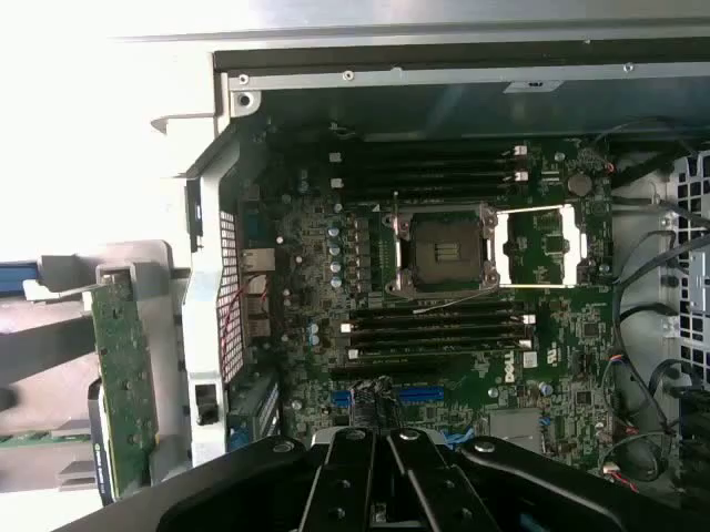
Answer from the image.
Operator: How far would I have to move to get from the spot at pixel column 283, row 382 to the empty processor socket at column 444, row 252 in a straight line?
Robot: Roughly 17.0 cm
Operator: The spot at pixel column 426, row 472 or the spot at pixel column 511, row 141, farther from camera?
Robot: The spot at pixel column 511, row 141
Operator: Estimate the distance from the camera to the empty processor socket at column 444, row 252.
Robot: Roughly 35.8 cm
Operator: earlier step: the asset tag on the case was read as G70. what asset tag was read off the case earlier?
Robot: it was G70
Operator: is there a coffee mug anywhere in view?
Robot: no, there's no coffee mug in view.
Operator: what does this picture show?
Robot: it shows the inside of an open dell computer with its motherboard exposed and a black gripper at the bottom of the frame.
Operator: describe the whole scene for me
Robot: an opened computer case is seen from above, with a dark green motherboard inside that has a square processor socket and memory slots on both sides of it. cables bunch up along the right side, and a loose green circuit board sits off to the left outside the case. a black gripper reaches in from the bottom edge.
